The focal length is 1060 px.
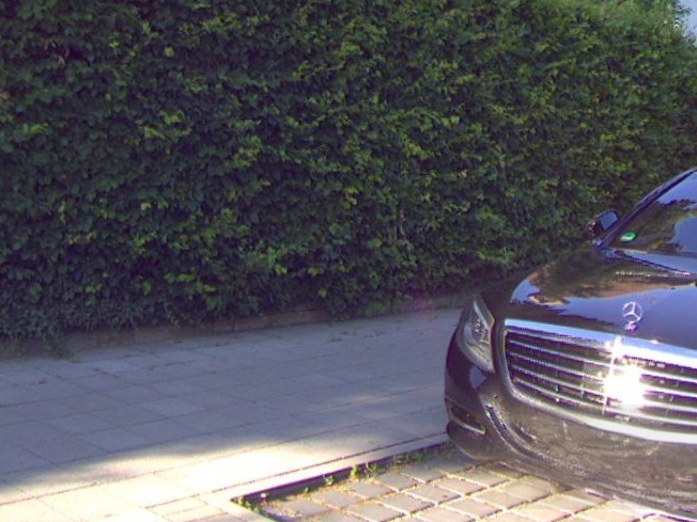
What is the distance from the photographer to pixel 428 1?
852 centimetres

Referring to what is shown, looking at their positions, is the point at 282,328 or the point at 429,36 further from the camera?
the point at 429,36

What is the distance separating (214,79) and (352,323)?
7.62ft

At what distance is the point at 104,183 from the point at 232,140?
1.04 m

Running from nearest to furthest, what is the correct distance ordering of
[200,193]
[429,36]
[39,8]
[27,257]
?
[39,8], [27,257], [200,193], [429,36]

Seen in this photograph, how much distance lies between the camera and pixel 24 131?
19.4 feet

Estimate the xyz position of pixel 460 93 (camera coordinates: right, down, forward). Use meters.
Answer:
(0.92, -1.37, 9.18)

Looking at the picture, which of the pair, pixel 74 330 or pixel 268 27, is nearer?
pixel 74 330

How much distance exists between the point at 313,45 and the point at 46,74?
2154 mm

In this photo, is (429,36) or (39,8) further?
(429,36)

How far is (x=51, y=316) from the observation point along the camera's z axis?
646 centimetres

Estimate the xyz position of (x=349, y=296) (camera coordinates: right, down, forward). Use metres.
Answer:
(-0.02, 0.27, 8.65)

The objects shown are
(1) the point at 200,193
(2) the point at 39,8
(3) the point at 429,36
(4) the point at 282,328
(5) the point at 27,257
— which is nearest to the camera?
(2) the point at 39,8

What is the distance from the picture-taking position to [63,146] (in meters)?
6.23

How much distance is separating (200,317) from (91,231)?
4.26 ft

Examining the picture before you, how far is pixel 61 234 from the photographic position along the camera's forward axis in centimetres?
633

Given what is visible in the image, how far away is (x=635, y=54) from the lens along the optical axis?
37.7 feet

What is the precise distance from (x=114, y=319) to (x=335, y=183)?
1.95 m

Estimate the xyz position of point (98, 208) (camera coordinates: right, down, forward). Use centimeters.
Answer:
(-155, -30, 643)

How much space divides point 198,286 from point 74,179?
1288mm

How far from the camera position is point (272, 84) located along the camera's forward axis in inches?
288

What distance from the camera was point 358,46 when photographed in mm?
7909

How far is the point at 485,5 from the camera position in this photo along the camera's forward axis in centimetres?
939
